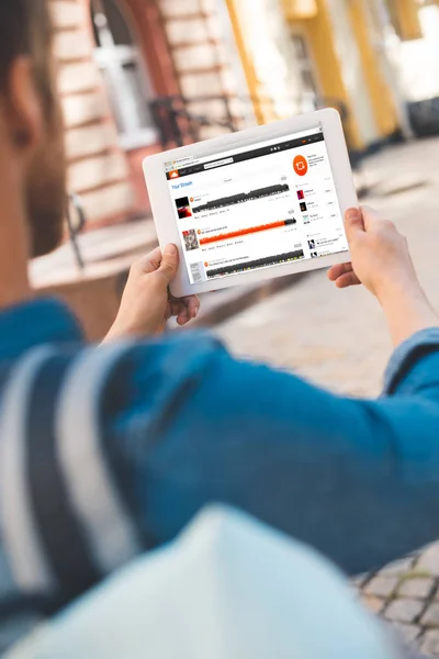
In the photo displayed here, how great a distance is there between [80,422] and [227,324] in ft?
14.7

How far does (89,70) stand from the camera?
7.49 meters

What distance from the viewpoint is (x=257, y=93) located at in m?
10.3

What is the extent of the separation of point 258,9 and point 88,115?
4454mm

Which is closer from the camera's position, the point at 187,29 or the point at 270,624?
the point at 270,624

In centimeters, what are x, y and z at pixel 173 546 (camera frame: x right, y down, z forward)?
(-2, 12, 45)

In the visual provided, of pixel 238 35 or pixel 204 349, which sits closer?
pixel 204 349

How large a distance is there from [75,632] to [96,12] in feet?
28.9

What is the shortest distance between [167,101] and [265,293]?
2084mm

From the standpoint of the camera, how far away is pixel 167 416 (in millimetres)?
457

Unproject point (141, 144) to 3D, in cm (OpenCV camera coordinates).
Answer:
(-80, -189, 841)

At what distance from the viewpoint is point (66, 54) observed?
724cm

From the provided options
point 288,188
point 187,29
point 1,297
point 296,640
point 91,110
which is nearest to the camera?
point 296,640

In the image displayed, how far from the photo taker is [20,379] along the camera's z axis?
46 centimetres

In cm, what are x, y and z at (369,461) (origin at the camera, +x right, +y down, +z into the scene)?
(9, 8, 51)

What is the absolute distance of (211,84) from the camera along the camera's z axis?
30.3 feet

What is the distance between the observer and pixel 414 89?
14859 millimetres

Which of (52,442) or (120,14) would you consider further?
(120,14)

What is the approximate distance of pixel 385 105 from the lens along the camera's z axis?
14.4 m

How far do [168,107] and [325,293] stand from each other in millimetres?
2340

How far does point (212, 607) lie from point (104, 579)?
65 millimetres

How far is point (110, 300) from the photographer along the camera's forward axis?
397cm

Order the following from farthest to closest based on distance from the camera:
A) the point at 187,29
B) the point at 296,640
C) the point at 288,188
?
the point at 187,29, the point at 288,188, the point at 296,640
